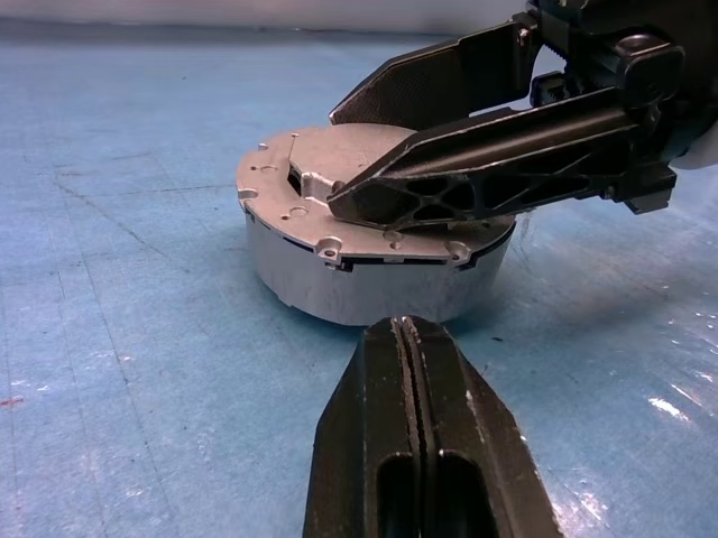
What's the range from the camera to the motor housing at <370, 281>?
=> The motor housing at <370, 281> sits 12.6 cm from the camera.
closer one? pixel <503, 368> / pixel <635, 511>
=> Between pixel <503, 368> and pixel <635, 511>, the one that comes first in depth is pixel <635, 511>.
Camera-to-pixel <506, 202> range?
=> The distance between the lens and pixel <506, 202> is 11.0 cm.
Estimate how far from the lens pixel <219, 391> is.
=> From where the picture was taken, pixel <219, 391> is about 12.2 cm away.
